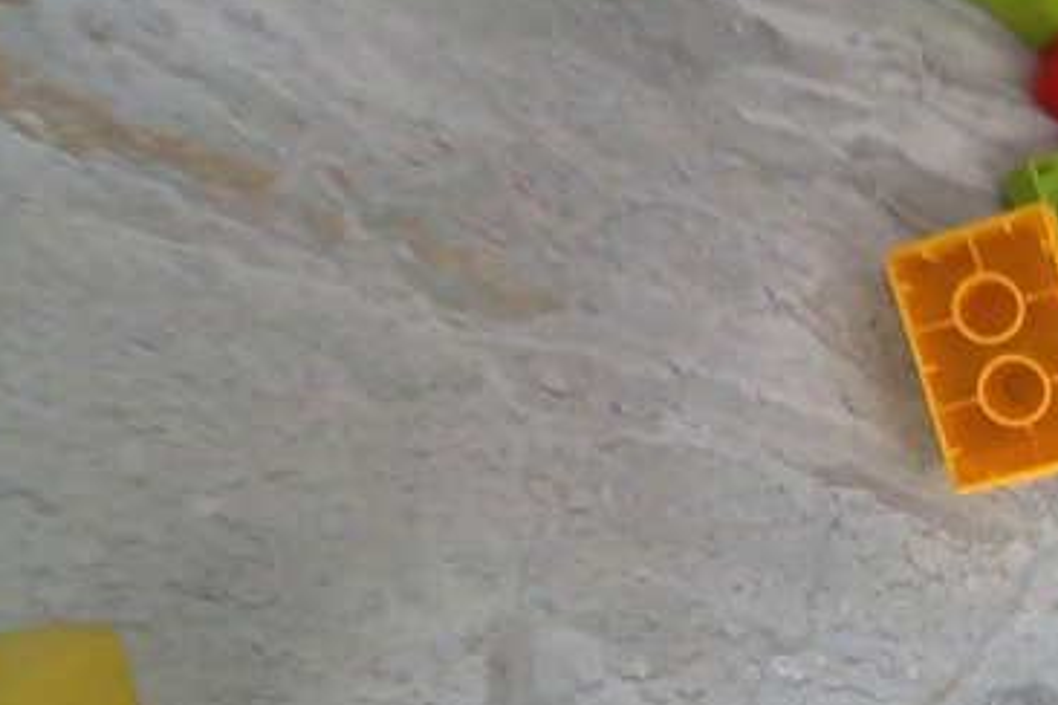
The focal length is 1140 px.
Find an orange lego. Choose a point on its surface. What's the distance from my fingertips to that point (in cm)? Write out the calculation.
Where the fingertips would meet: pixel (697, 691), depth: about 9.3 cm
Orange lego: pixel (1010, 345), depth: about 21.6 cm
Forward = object depth - fingertip depth = 21.6 - 9.3 = 12.3 cm
Right of the fingertips: about 6.1 cm
Down from the fingertips: about -2.0 cm
Distance = sqrt(forward^2 + right^2 + down^2) = sqrt(12.3^2 + 6.1^2 + (-2.0)^2) = 13.9 cm
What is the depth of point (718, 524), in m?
0.209
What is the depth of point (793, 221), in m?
0.231
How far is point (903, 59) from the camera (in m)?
0.252
